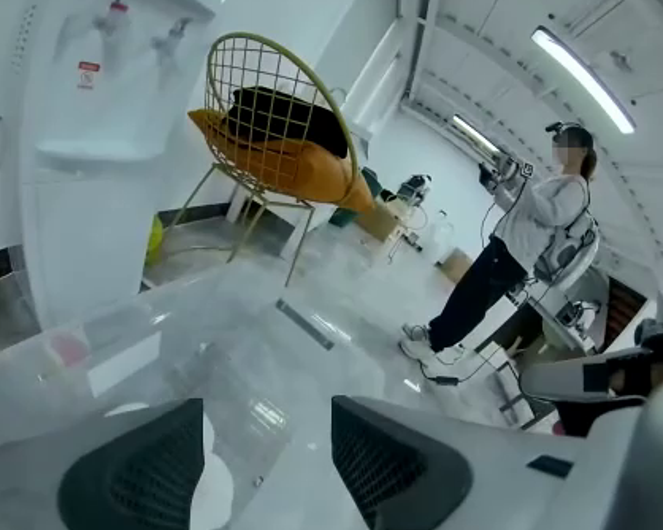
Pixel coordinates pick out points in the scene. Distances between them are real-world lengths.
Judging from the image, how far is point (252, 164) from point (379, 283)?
roughly 1655 mm
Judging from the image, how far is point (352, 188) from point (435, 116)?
roughly 5575 mm
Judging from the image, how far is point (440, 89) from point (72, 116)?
roughly 5240 mm
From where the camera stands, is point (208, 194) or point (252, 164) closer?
point (252, 164)
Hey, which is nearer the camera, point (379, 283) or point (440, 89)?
point (379, 283)
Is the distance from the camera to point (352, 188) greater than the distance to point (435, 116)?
nope
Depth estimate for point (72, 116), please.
roughly 193 mm
